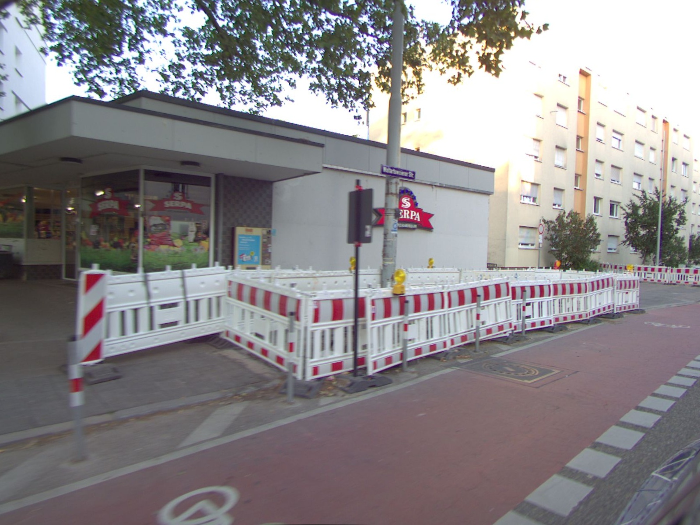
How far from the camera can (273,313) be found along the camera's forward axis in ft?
18.1

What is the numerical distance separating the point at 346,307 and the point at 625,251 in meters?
40.5

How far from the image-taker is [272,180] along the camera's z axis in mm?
10352

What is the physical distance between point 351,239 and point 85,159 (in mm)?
6661

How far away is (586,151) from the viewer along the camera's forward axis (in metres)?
33.7

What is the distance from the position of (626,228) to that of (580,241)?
14068mm

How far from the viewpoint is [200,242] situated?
929 cm

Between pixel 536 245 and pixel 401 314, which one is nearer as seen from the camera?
pixel 401 314

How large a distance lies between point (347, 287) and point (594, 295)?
23.1ft

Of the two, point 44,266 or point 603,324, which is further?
point 44,266

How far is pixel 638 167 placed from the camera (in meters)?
39.8

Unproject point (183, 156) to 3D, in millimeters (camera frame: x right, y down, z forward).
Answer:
(-3094, -1893, 7849)

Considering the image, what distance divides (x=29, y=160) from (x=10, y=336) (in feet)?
13.8

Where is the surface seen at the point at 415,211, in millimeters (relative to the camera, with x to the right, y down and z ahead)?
(1980, -1490, 13433)

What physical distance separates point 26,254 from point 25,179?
6.65 feet

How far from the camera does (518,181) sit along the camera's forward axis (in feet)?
89.1

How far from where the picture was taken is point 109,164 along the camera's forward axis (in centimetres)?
884

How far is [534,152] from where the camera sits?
94.7 feet

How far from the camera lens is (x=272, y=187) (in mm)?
10360

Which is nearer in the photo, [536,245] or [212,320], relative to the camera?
[212,320]

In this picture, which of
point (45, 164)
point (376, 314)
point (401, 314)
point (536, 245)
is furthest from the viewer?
point (536, 245)

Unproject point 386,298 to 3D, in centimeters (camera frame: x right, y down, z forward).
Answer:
(45, 44, 557)

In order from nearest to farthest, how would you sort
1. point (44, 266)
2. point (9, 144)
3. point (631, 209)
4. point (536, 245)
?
point (9, 144)
point (44, 266)
point (536, 245)
point (631, 209)
